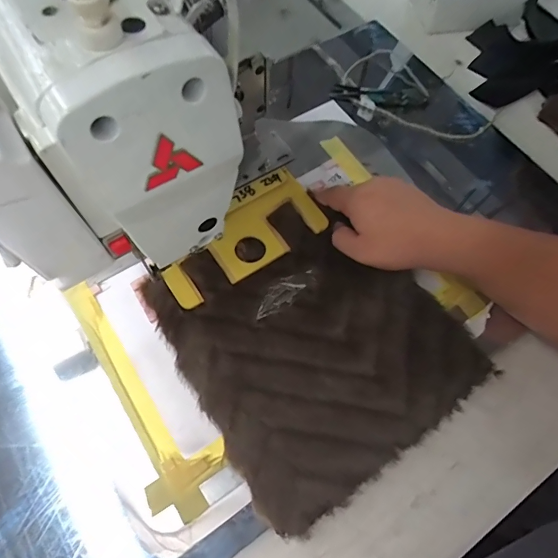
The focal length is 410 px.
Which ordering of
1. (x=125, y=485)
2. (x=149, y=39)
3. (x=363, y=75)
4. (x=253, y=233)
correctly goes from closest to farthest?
(x=149, y=39), (x=125, y=485), (x=253, y=233), (x=363, y=75)

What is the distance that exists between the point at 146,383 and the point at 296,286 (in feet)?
0.566

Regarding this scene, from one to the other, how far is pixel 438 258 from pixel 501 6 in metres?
0.444

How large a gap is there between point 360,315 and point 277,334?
0.084m

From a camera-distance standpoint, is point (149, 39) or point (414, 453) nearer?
point (149, 39)

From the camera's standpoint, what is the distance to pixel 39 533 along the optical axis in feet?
1.109

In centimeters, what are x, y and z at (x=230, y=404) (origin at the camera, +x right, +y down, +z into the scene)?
(-4.3, 11.2, 36.6)

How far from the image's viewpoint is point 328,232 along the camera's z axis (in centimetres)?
44.3

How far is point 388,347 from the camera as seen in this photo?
0.393m

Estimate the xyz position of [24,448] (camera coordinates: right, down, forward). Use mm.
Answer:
(-224, 149, 363)

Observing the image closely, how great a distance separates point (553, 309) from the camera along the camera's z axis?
0.381 m

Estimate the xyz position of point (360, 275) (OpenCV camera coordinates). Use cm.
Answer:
(8.3, -0.4, 42.2)

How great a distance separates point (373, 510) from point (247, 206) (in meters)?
0.323

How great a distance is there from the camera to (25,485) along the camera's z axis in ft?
1.158

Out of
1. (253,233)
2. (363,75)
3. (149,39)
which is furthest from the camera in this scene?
(363,75)

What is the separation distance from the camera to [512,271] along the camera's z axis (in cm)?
37.6

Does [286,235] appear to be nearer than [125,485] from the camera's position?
No

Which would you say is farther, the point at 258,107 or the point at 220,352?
the point at 258,107

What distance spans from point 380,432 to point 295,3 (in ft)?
2.107

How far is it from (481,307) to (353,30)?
45.0 centimetres

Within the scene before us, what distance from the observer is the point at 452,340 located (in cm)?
39.9

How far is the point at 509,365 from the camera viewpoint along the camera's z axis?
40.9cm

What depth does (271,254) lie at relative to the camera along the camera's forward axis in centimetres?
43.7
